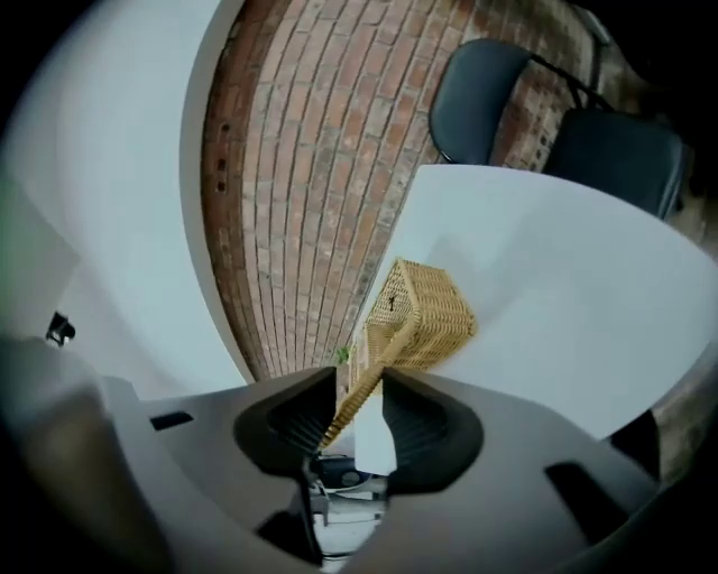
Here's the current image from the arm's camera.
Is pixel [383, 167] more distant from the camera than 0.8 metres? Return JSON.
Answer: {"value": false}
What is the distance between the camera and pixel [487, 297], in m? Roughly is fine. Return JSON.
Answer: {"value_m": 0.16}
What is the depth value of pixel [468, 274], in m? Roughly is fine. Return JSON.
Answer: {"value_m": 0.20}
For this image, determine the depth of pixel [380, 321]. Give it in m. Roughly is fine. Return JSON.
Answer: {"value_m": 0.33}
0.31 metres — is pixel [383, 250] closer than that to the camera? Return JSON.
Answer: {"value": false}
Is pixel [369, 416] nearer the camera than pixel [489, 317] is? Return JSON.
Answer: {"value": false}
